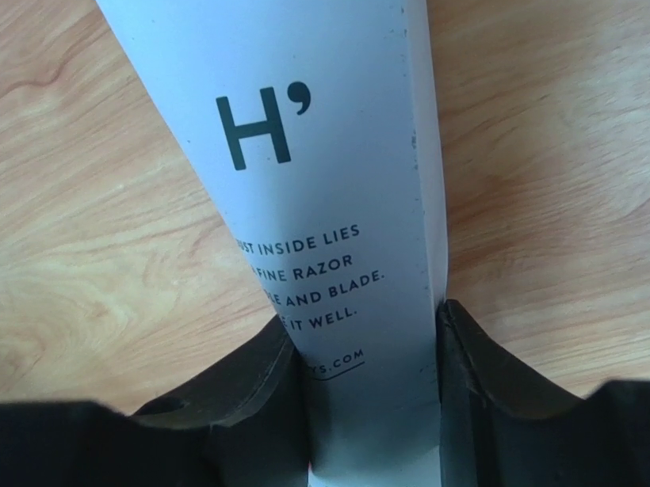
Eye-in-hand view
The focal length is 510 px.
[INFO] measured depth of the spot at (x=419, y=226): 10.1 centimeters.
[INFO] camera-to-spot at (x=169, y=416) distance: 6.8 centimeters.
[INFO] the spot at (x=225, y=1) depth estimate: 7.7 centimeters.
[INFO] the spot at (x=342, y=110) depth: 8.7 centimeters.
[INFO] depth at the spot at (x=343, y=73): 8.5 centimeters.
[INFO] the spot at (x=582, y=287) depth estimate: 13.8 centimeters.
